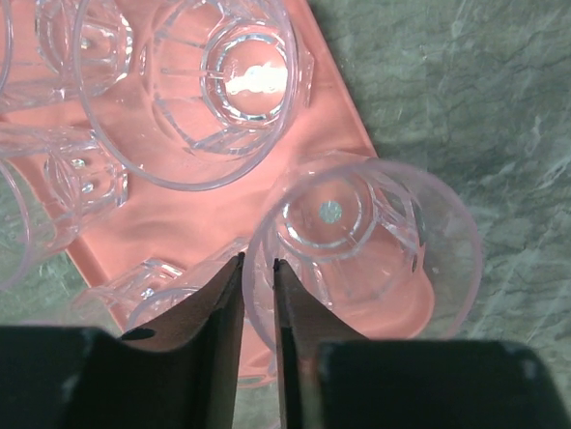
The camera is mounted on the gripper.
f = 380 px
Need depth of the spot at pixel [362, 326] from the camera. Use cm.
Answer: 23.2
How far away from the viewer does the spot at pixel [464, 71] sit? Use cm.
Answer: 19.0
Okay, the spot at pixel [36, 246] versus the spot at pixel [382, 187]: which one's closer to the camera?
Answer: spot at pixel [382, 187]
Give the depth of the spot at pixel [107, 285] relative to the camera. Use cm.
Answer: 27.9
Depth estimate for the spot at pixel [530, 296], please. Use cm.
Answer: 21.6
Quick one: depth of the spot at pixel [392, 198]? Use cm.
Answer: 20.4
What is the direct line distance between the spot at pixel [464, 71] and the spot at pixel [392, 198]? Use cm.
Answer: 7.2
